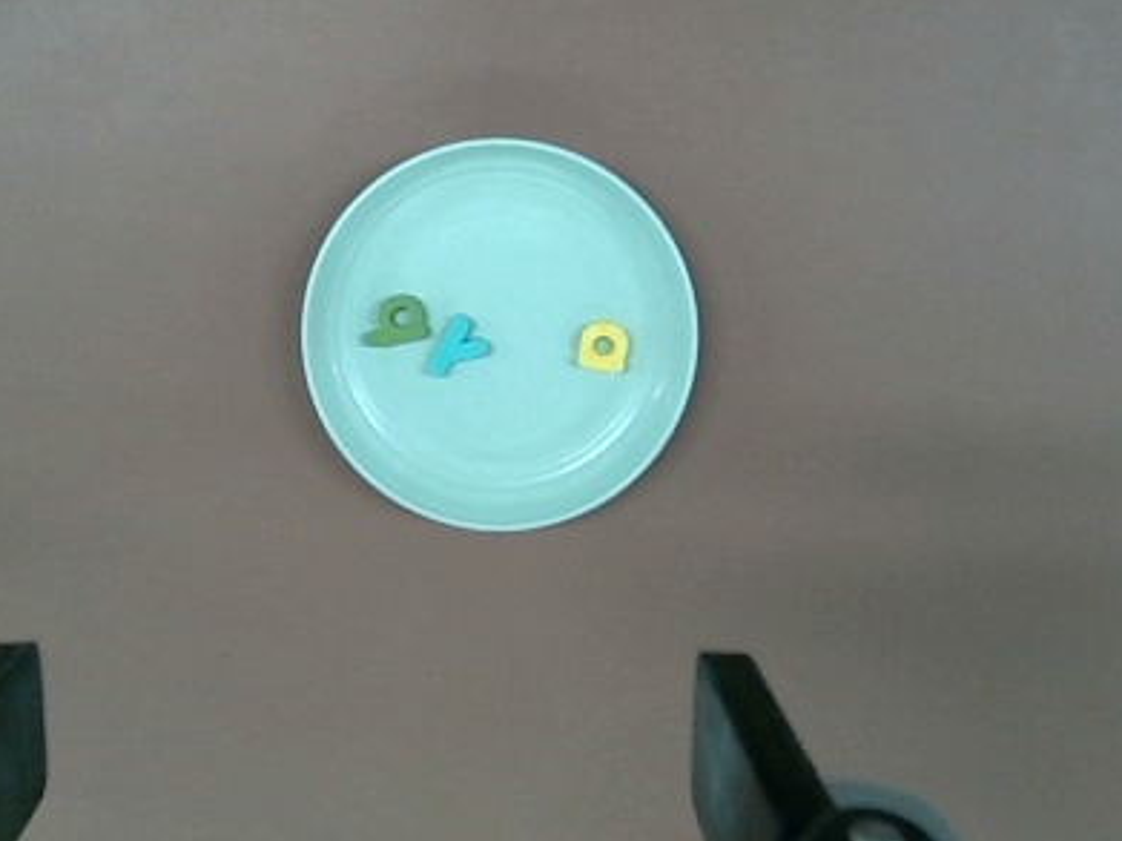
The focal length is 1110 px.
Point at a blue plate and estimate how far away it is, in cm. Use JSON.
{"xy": [517, 245], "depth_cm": 57.3}
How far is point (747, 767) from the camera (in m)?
0.12
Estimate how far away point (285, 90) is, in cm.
57.9
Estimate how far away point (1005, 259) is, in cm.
56.2
